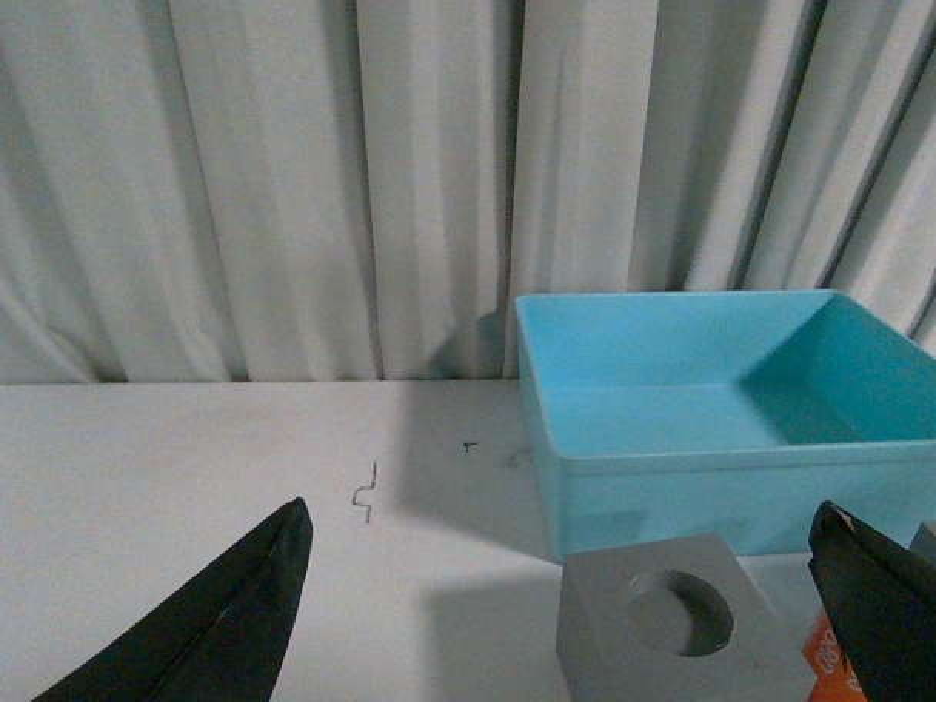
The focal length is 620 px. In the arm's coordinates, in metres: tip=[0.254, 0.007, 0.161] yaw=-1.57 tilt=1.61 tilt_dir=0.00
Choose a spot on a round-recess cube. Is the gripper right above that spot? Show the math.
Round-recess cube: at (678, 638)
Spot straight below the gripper: below the image
Gap right in the image ≈ 0.088 m
Gap up in the image ≈ 0.123 m
Image right, in the arm's axes = (cos(yaw), sin(yaw)) = (cos(-1.57), sin(-1.57)) = (0.001, -1.000)
Image up, in the arm's axes = (-sin(yaw), cos(yaw)) = (1.000, 0.001)
Move = gap right × image right + gap up × image up = 0.088 × (0.001, -1.000) + 0.123 × (1.000, 0.001) = (0.123, -0.088) m
New position = tip + move = (0.254, 0.007) + (0.123, -0.088) = (0.377, -0.081) m
Length of the move = √(0.123² + (-0.088)²) = 0.151 m
Lined up (within 0.02 m)? 0.151 ≥ 0.02, so no
